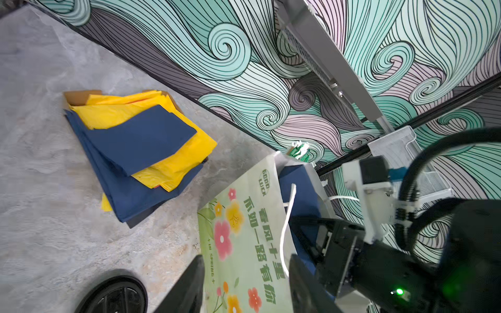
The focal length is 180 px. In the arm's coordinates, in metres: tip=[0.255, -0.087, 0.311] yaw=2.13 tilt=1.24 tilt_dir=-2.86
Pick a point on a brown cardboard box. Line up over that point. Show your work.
Brown cardboard box: pixel (75, 98)
Where the gripper would land: (130, 295)
Offset right in the picture ≈ -0.195 m
Offset up in the picture ≈ 0.269 m
Picture right, in the arm's axes = (cos(yaw), sin(yaw)) = (cos(2.13), sin(2.13)) = (-0.531, 0.848)
Picture up, in the arm's axes = (-sin(yaw), cos(yaw)) = (-0.848, -0.531)
Move = offset right · picture right + offset up · picture up = -0.195 · (-0.531, 0.848) + 0.269 · (-0.848, -0.531) = (-0.125, -0.308) m
Goal = tip + move = (0.255, -0.087) + (-0.125, -0.308) = (0.130, -0.395) m
Length of the move = √((-0.125)² + (-0.308)²) = 0.332 m
Lined up before the move (within 0.02 m)? 0.332 ≥ 0.02, so no
